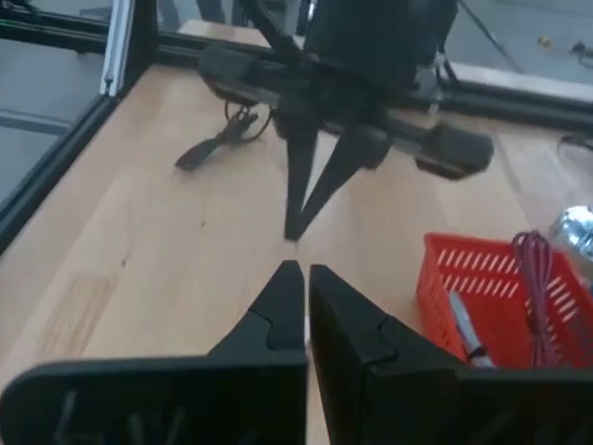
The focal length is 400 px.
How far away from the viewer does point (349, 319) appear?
75mm

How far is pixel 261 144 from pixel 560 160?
39.2cm

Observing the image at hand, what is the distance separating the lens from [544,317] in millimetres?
290

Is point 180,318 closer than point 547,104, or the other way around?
point 180,318

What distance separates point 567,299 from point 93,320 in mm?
341

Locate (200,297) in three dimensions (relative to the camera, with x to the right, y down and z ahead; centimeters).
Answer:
(-7.3, 5.7, 30.1)

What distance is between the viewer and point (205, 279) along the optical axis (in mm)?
313

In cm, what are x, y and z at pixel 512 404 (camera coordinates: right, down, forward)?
(2.0, 1.7, 3.8)

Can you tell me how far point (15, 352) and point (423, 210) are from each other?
1.204 ft

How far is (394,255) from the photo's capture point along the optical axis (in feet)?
1.200

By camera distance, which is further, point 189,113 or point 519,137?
point 519,137

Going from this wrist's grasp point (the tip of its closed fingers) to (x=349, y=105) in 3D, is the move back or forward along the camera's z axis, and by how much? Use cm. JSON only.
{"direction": "forward", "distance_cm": 13.4}

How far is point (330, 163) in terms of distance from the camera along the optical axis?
0.254 meters

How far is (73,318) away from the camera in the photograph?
0.891 ft

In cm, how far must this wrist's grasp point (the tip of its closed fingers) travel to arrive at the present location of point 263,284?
21.5

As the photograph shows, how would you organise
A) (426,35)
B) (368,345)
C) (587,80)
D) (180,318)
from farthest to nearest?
(587,80) > (180,318) > (426,35) > (368,345)

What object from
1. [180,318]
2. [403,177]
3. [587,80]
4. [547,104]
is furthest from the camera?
[587,80]

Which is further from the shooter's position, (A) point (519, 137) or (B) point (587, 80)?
(B) point (587, 80)

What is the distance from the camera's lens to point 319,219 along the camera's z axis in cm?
38.3

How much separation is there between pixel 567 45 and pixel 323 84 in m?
4.294

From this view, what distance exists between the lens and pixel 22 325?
261 mm

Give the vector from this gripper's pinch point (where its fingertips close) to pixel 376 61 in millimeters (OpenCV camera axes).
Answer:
(34, -98, 91)

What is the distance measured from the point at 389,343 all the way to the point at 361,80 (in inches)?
7.59

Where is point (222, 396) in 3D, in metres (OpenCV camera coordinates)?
(-0.006, 0.015, 0.035)

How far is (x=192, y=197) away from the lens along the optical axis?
37.7 cm

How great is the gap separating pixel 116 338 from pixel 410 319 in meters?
0.219

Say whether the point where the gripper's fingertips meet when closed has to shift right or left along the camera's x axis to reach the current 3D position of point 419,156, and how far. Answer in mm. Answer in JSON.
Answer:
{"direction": "right", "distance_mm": 71}
